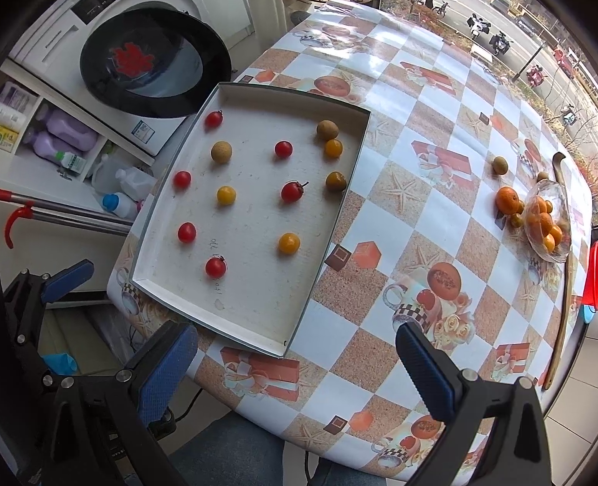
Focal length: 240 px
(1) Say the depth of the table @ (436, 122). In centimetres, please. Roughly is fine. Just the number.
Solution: 26
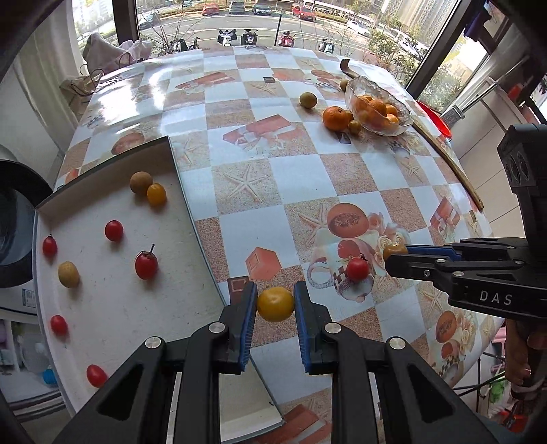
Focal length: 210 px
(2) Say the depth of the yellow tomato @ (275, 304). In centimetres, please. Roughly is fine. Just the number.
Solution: 11
